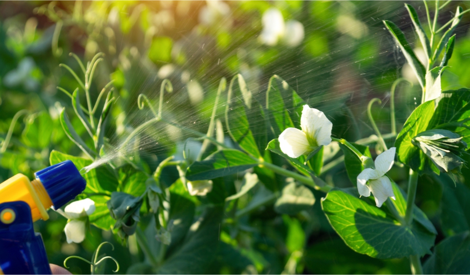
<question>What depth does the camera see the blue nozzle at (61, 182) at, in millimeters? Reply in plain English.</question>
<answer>Relative to the camera, the blue nozzle at (61, 182) sits at a depth of 278 millimeters.</answer>
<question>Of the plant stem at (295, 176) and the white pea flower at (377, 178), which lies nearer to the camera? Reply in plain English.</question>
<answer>Weighing the plant stem at (295, 176) against the white pea flower at (377, 178) for camera distance, the nearer is the white pea flower.</answer>
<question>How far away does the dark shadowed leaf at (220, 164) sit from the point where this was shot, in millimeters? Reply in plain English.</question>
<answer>From where the picture was taken, the dark shadowed leaf at (220, 164) is about 322 millimeters away.</answer>
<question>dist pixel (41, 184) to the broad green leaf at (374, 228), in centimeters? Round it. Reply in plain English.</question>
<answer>Pixel (41, 184) and the broad green leaf at (374, 228) sit about 18 centimeters from each other.</answer>
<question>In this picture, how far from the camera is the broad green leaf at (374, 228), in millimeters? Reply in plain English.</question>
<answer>The broad green leaf at (374, 228) has a depth from the camera of 296 millimeters.</answer>
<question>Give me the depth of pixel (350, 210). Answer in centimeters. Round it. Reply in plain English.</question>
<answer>Along the camera's viewing axis, pixel (350, 210) is 29 centimeters out.</answer>
